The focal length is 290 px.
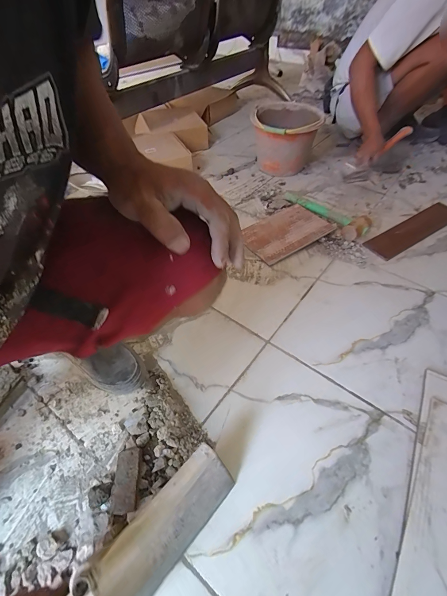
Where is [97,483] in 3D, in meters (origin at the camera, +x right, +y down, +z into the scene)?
(-0.221, 0.325, 0.513)

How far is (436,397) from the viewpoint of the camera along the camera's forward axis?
22.75 inches

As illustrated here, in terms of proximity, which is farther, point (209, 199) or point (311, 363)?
point (311, 363)

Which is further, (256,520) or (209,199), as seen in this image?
(256,520)

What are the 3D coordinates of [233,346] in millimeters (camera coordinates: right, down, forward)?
(25, 114, 692)

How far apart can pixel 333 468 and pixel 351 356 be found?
240mm

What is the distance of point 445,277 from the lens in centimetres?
82.2

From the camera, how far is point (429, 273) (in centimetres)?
83.8

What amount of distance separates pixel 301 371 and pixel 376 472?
0.714 feet

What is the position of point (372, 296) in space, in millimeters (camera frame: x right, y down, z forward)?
(391, -3, 771)

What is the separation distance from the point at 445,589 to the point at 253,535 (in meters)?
0.263

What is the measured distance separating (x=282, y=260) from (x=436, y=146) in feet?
5.071

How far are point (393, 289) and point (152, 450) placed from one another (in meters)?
0.715

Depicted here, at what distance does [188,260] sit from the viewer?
0.282 metres

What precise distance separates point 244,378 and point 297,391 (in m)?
0.113

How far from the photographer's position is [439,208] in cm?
99.2

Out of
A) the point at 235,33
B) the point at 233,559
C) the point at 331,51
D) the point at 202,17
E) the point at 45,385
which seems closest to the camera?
the point at 233,559

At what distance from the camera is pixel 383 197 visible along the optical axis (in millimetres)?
1133

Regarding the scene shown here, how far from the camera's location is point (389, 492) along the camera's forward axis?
491mm

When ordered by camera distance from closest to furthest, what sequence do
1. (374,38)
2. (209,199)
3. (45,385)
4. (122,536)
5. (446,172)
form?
(209,199) → (122,536) → (45,385) → (374,38) → (446,172)

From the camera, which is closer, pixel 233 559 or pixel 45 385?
pixel 233 559

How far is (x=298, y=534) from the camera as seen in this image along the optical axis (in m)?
0.464

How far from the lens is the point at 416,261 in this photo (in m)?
0.880
